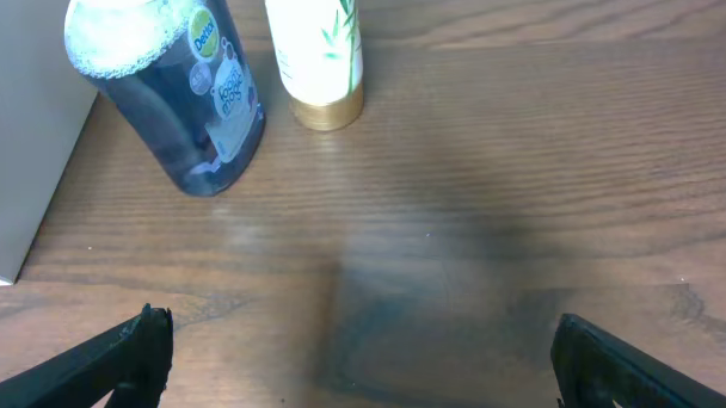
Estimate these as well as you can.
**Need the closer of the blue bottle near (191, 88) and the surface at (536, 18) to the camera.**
The blue bottle near (191, 88).

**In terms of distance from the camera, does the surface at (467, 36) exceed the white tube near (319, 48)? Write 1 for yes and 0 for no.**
1

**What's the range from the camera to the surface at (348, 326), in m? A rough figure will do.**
Around 0.18 metres.

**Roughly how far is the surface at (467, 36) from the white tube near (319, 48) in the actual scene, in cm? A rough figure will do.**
Around 14 centimetres.

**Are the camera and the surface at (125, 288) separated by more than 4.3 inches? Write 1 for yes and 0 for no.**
1

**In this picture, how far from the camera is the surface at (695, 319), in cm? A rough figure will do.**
Around 18 centimetres.

